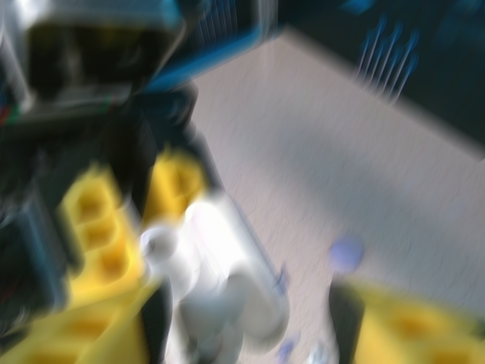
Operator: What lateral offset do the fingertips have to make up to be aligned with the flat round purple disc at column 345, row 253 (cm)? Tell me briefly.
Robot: About 15.0 centimeters to the right, I think.
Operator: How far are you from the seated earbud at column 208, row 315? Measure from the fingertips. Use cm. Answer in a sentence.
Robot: I'd put it at 1.5 centimeters.
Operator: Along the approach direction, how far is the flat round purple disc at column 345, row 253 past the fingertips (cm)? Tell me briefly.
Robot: About 28.7 centimeters, forward only.
